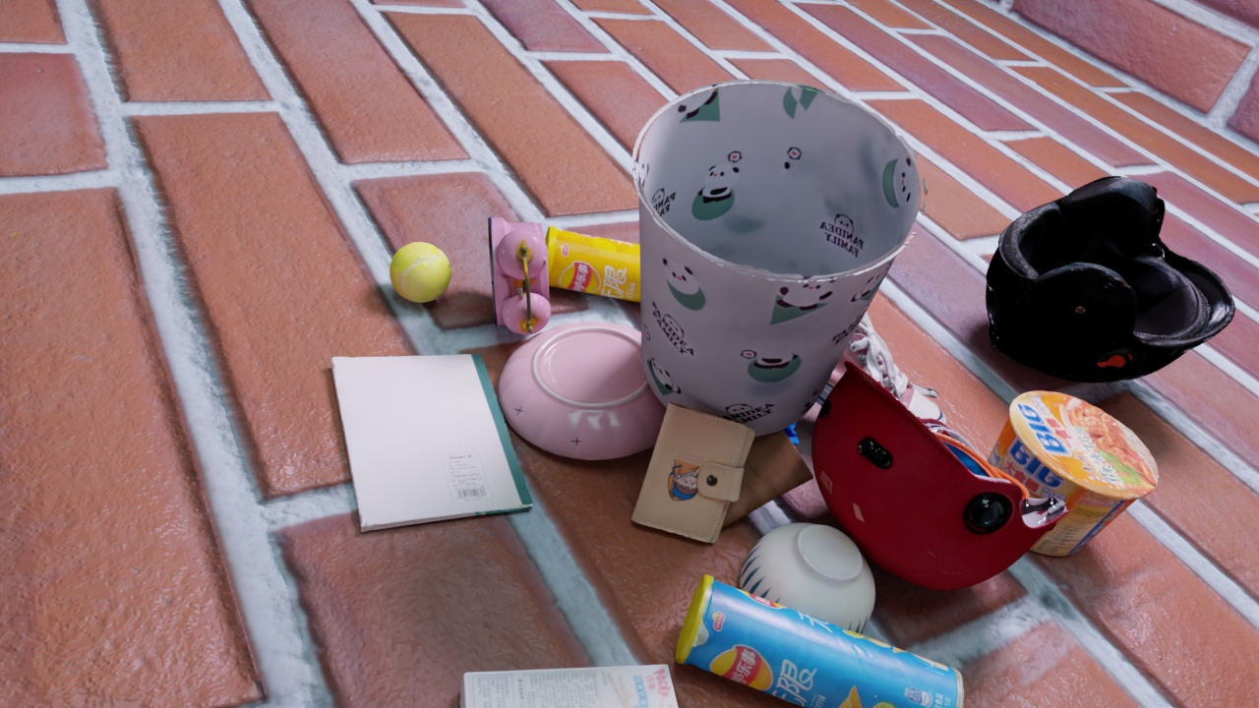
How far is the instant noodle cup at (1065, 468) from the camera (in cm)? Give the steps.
Edges: (1013, 399), (1109, 523)
Physical size ≈ 16.1 cm
Size in pixels = √((1109 − 1013)² + (523 − 399)²) = 157 px
Focal length ≈ 900 px
Depth = focal length × physical size ÷ size in pixels = 900 × 16.1 ÷ 157 = 92.3 cm
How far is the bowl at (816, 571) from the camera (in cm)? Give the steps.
Edges: (744, 560), (873, 609)
Physical size ≈ 11.9 cm
Size in pixels = √((873 − 744)² + (609 − 560)²) = 138 px
Depth = focal length × physical size ÷ size in pixels = 900 × 11.9 ÷ 138 = 77.6 cm
